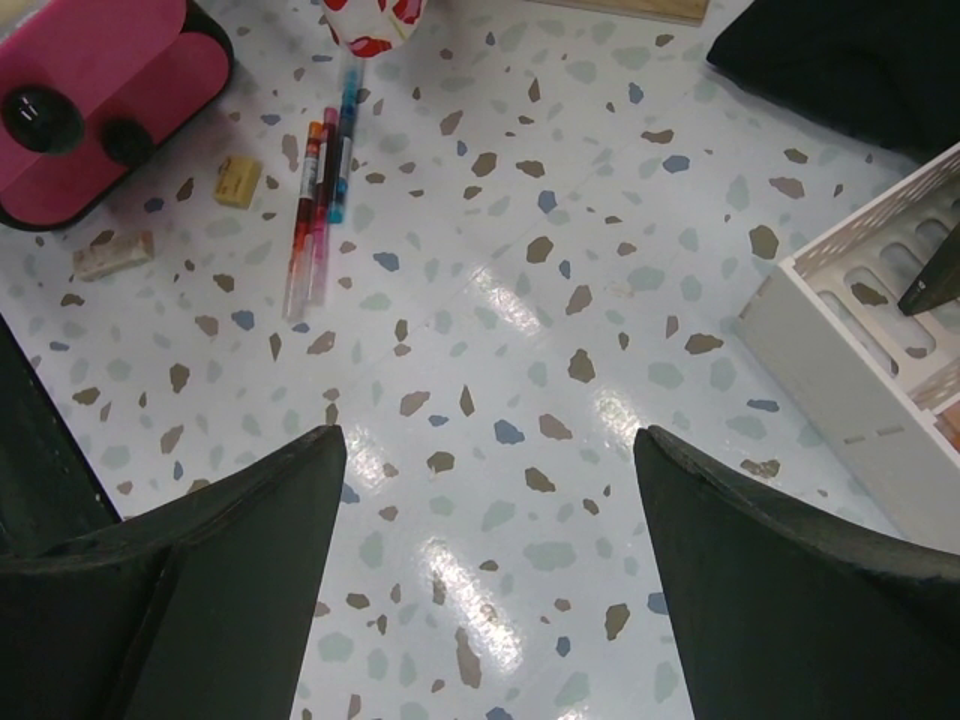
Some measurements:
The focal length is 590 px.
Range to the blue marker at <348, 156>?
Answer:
398 mm.
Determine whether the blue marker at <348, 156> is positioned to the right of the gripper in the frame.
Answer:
No.
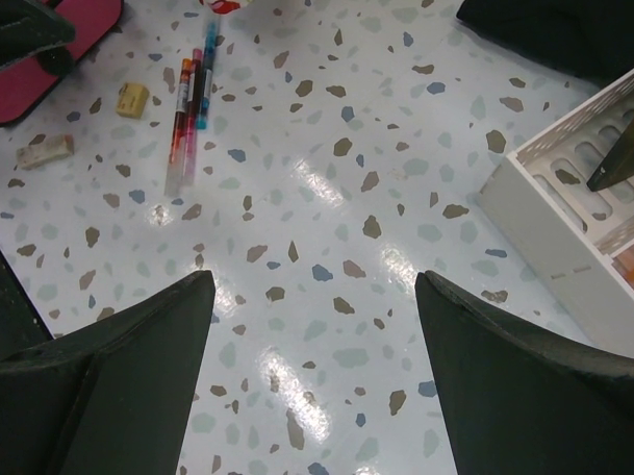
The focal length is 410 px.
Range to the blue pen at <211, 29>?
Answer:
411 mm.
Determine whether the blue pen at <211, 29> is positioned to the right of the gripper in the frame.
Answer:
No.
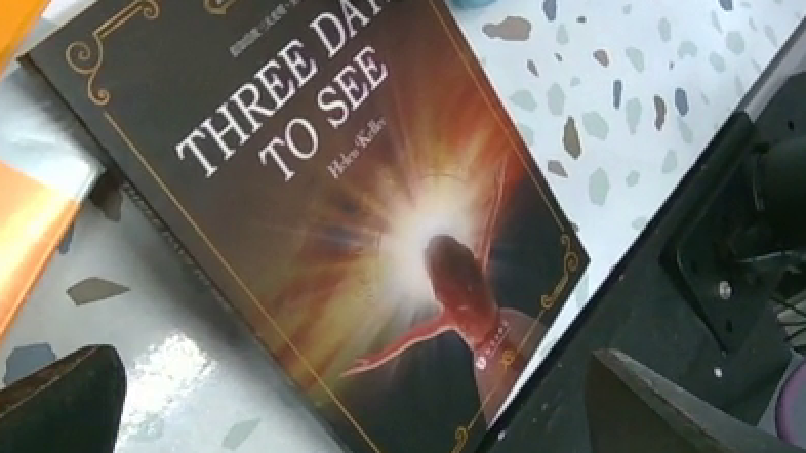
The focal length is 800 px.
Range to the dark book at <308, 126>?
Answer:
260 mm.
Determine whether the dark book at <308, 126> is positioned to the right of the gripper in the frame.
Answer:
No.
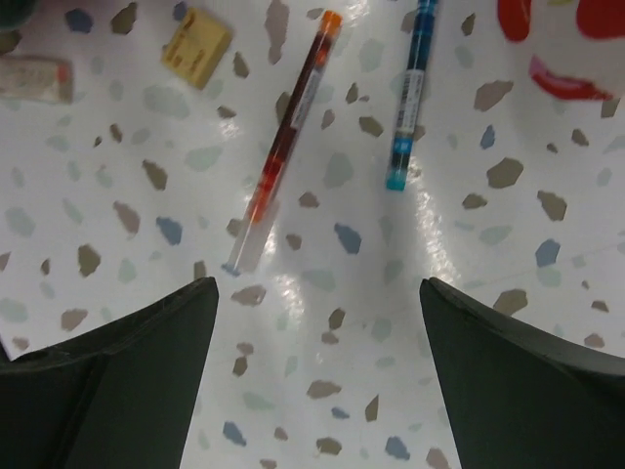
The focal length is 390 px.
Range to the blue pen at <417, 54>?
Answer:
185 mm.
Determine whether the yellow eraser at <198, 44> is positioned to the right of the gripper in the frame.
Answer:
No.
